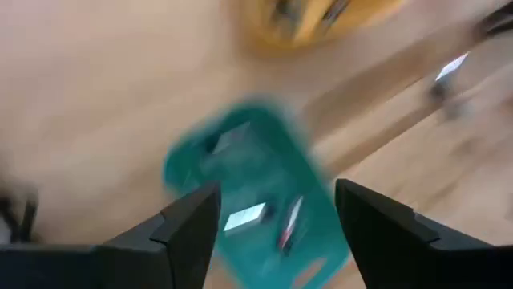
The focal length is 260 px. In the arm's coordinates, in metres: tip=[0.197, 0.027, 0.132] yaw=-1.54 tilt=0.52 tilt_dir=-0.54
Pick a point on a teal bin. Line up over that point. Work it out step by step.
Teal bin: pixel (244, 152)
Where the gripper would land: (224, 179)
Error right in the picture ≈ 0.020 m
Error up in the picture ≈ 0.025 m
Picture right, in the arm's axes = (cos(yaw), sin(yaw)) = (cos(-1.54), sin(-1.54)) = (0.031, -1.000)
Picture up, in the arm's axes = (-sin(yaw), cos(yaw)) = (1.000, 0.031)
Move = error right × picture right + error up × picture up = 0.020 × (0.031, -1.000) + 0.025 × (1.000, 0.031) = (0.026, -0.019) m
Target = tip + move = (0.197, 0.027) + (0.026, -0.019) = (0.223, 0.008) m
Length of the move = √(0.026² + (-0.019)²) = 0.032 m
Lined up before moving (within 0.02 m)? 0.032 ≥ 0.02, so no
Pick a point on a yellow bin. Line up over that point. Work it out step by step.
Yellow bin: pixel (291, 24)
Where the gripper would land: (224, 179)
Error right in the picture ≈ 0.066 m
Error up in the picture ≈ 0.158 m
Picture right, in the arm's axes = (cos(yaw), sin(yaw)) = (cos(-1.54), sin(-1.54)) = (0.031, -1.000)
Picture up, in the arm's axes = (-sin(yaw), cos(yaw)) = (1.000, 0.031)
Move = error right × picture right + error up × picture up = 0.066 × (0.031, -1.000) + 0.158 × (1.000, 0.031) = (0.160, -0.061) m
Target = tip + move = (0.197, 0.027) + (0.160, -0.061) = (0.357, -0.034) m
Length of the move = √(0.160² + (-0.061)²) = 0.171 m
Lined up before moving (within 0.02 m)? 0.171 ≥ 0.02, so no
